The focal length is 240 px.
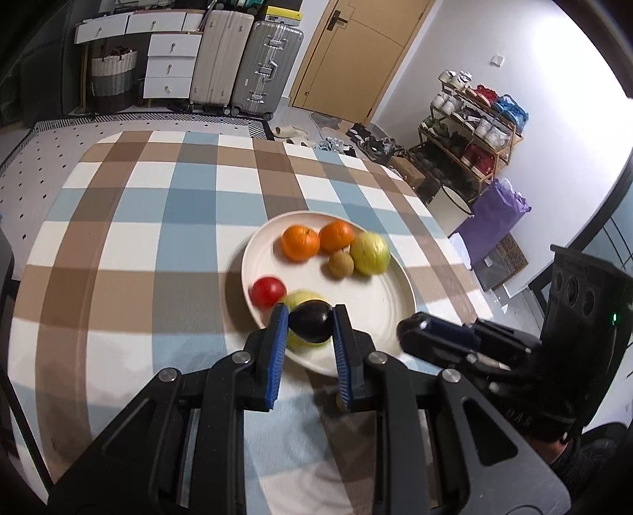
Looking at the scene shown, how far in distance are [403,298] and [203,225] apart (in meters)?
0.248

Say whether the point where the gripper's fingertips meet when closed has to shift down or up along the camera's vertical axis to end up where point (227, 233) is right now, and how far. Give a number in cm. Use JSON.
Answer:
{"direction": "up", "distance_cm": 5.1}

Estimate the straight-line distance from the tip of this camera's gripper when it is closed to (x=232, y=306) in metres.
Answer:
0.106

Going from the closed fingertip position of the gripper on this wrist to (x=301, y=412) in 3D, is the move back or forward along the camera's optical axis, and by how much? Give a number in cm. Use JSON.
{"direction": "forward", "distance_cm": 3.7}

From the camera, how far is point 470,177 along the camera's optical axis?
1338mm

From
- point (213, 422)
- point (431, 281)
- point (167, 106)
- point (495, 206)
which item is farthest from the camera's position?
point (167, 106)

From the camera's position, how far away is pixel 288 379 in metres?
0.183

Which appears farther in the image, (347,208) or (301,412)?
(347,208)

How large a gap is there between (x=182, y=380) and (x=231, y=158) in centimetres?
35.8

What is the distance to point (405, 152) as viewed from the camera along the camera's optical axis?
175.3 centimetres

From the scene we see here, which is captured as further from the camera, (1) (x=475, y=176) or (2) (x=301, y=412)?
(1) (x=475, y=176)

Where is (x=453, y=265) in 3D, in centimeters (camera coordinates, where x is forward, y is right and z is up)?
(40.5, 27.3, -3.4)

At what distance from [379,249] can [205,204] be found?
212 millimetres

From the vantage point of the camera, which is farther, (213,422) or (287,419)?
(287,419)

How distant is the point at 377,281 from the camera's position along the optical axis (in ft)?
0.960

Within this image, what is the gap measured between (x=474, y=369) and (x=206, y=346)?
196 millimetres

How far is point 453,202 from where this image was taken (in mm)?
1112

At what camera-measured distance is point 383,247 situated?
0.268m

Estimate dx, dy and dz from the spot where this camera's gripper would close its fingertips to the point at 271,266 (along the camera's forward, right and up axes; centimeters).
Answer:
(11.5, -4.0, 1.6)

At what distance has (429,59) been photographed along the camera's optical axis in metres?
1.534

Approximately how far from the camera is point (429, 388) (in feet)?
0.219

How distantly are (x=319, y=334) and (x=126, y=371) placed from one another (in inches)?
6.21

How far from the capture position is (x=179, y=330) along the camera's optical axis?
0.174 m

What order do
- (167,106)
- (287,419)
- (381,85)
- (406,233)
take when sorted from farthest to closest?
(381,85)
(167,106)
(406,233)
(287,419)

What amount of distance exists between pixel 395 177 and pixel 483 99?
1175 mm

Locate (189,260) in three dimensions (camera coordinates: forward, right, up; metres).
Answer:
(0.220, -0.119, -0.013)

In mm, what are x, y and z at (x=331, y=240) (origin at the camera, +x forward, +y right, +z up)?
(271, 23, 8)
